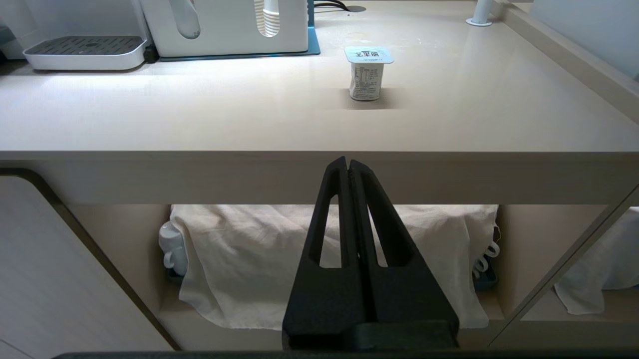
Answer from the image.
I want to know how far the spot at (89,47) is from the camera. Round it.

57 centimeters, roughly.

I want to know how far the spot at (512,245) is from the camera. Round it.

71 centimeters, roughly.

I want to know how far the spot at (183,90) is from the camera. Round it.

51 centimeters, roughly.

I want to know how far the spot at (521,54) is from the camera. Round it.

61 centimeters, roughly.

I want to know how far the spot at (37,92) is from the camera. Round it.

50 centimeters, roughly.

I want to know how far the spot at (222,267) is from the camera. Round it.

74 centimeters, roughly.

